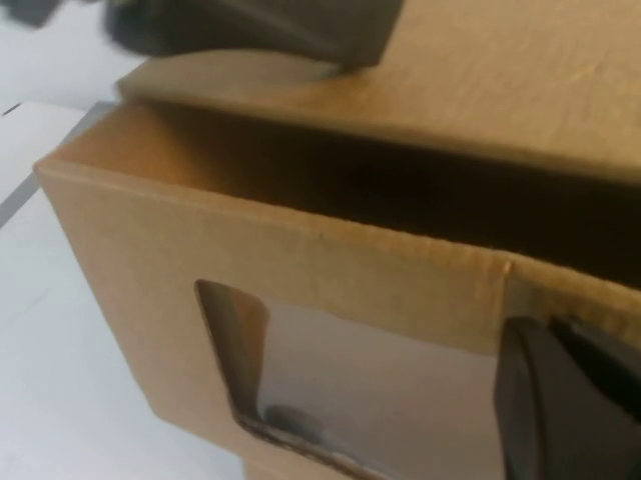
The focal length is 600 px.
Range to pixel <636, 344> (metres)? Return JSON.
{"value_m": 0.111}
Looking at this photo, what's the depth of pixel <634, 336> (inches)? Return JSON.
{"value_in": 4.3}
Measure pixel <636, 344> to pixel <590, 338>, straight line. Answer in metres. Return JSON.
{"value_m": 0.020}
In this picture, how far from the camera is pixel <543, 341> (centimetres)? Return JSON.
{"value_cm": 9.6}
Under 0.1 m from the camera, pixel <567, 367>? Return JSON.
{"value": true}
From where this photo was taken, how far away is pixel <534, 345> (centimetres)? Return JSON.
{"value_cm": 9.5}
